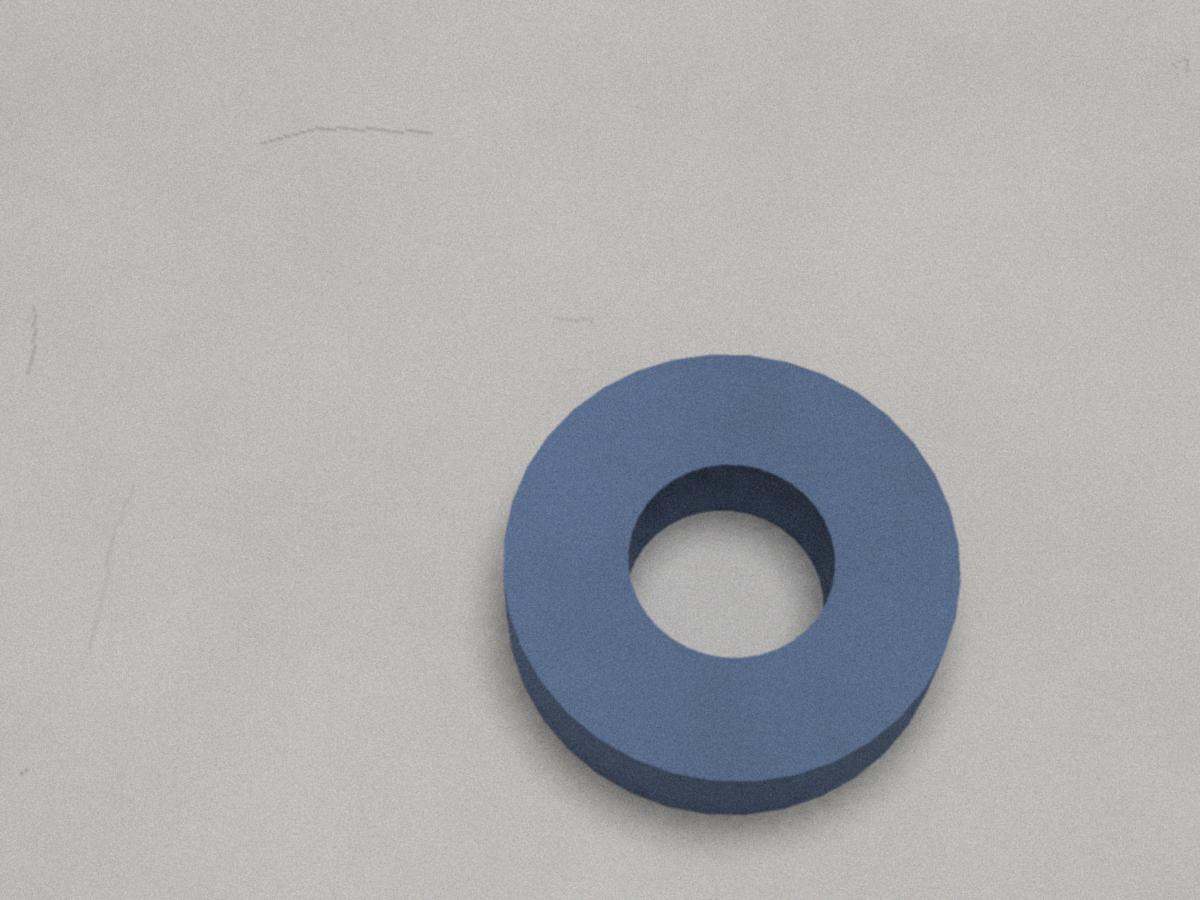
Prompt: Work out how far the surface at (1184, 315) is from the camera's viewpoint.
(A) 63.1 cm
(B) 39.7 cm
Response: B

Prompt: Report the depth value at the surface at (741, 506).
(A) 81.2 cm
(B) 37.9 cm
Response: B

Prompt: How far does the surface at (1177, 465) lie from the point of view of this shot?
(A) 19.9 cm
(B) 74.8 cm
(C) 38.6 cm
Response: C

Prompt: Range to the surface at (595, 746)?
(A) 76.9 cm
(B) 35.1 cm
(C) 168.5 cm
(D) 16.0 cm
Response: B

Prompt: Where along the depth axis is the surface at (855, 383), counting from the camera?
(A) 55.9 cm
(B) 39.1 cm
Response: B

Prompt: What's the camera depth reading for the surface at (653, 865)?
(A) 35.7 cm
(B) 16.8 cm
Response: A

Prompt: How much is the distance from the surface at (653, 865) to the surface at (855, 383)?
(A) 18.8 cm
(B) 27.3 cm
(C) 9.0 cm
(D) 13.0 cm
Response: C

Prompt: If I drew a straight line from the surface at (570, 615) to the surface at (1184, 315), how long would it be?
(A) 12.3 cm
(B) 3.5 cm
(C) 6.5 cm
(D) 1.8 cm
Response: A

